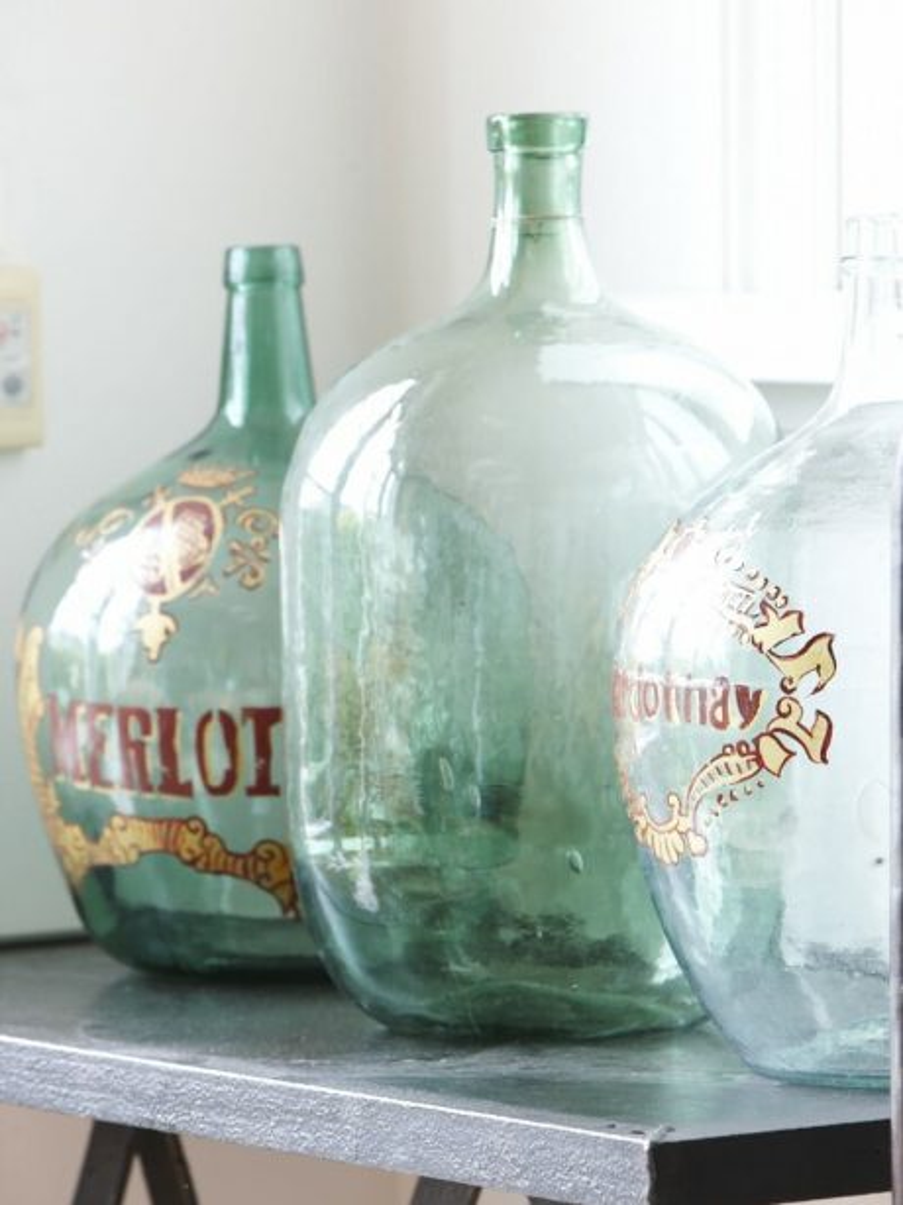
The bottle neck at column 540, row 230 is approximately 0.05 meters in width.
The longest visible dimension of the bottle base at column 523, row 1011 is 0.18 meters.
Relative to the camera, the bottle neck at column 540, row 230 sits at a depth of 2.16 meters.
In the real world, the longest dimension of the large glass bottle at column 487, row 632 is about 0.47 meters.
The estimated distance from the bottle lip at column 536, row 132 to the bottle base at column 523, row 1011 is 0.45 meters.
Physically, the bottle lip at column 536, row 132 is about 0.05 meters in length.
